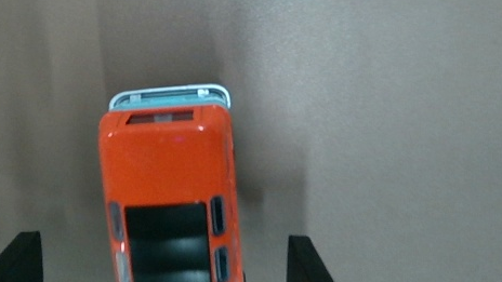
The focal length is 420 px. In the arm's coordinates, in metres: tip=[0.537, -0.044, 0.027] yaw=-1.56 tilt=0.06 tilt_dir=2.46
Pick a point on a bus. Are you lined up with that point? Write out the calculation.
Bus: pixel (170, 222)
Spot straight below the gripper: (168, 245)
Error right in the image: about 0.003 m
Error up in the image: about 0.025 m
Image right, in the arm's axes = (cos(yaw), sin(yaw)) = (cos(-1.56), sin(-1.56)) = (0.011, -1.000)
Image up, in the arm's axes = (-sin(yaw), cos(yaw)) = (1.000, 0.011)
Move = error right * image right + error up * image up = 0.003 * (0.011, -1.000) + 0.025 * (1.000, 0.011) = (0.025, -0.003) m
Goal = tip + move = (0.537, -0.044) + (0.025, -0.003) = (0.562, -0.047) m
Length of the move = sqrt(0.025^2 + (-0.003)^2) = 0.025 m
Lined up (within 0.02 m)? 0.025 >= 0.02, so no
